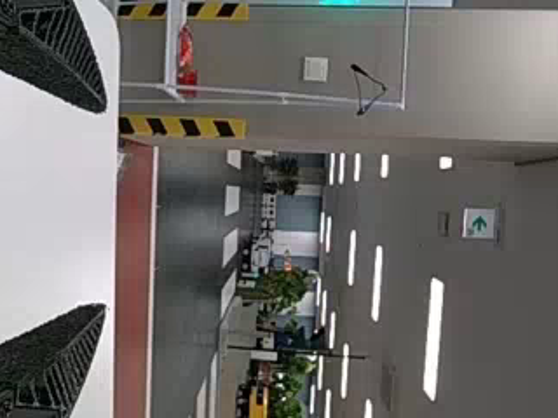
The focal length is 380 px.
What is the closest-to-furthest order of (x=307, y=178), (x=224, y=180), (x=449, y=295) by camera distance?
1. (x=449, y=295)
2. (x=224, y=180)
3. (x=307, y=178)

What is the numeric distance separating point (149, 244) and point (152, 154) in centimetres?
70.6

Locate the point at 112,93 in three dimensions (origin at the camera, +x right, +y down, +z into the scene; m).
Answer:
(-0.215, -0.150, 0.472)

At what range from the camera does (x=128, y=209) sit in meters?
2.53

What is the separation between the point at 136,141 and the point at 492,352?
304.8cm

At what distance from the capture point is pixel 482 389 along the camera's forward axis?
304.5cm

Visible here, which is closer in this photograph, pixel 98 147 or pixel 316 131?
pixel 98 147

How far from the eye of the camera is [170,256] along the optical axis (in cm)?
347.8

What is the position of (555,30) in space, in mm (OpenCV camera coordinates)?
(1379, -896, 1954)

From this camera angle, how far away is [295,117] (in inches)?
78.80

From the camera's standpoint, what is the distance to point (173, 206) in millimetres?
3529

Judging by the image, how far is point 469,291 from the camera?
333.9 centimetres

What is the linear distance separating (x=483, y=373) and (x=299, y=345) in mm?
3904

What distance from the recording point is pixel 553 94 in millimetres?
1967

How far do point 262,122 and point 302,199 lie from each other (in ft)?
28.19

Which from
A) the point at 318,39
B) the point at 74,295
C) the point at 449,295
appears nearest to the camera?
the point at 74,295

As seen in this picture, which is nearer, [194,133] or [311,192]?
[194,133]

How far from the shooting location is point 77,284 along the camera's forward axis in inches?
16.01

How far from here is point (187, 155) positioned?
12.990ft

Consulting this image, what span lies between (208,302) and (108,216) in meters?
5.09

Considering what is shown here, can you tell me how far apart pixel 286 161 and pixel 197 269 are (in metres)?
6.37

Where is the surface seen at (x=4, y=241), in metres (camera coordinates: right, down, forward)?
(-0.226, 0.027, 0.295)

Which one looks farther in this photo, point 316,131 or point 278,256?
point 278,256
